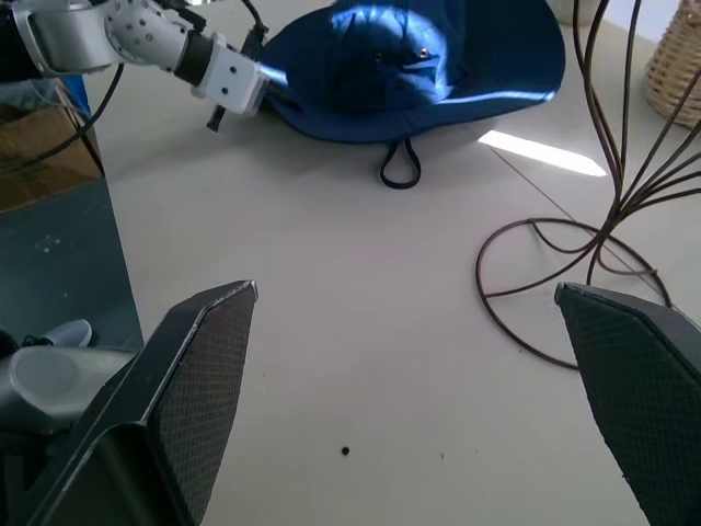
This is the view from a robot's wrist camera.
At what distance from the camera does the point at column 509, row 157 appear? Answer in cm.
45.6 centimeters
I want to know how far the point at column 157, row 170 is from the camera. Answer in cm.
44.6 centimeters
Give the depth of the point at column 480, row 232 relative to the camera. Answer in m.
0.391 meters
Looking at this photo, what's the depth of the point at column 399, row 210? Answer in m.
0.409 meters
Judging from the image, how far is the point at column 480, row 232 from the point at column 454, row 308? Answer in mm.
88 millimeters
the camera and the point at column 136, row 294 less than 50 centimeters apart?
yes
